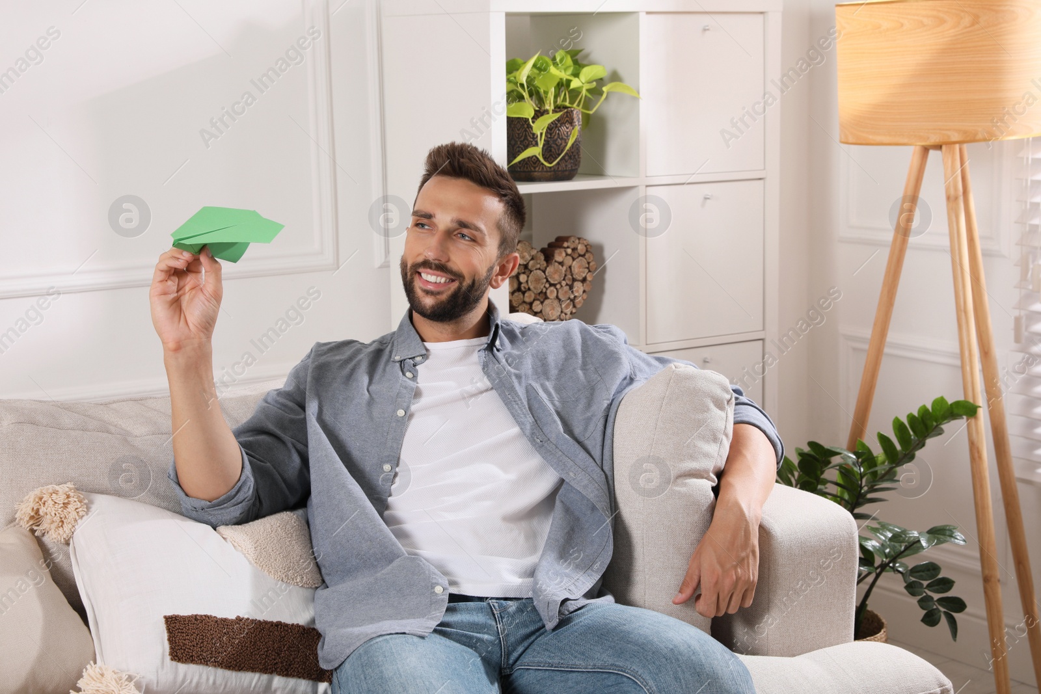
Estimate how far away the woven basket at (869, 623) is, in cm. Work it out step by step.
Edge pixels: (868, 608), (868, 641)
True size ~ 7.8 cm
Size in the image = 641 - 608 = 33 px
Focal length ~ 970 px
Distance = focal length * true size / size in the image = 970 * 7.8 / 33 = 229.3 cm
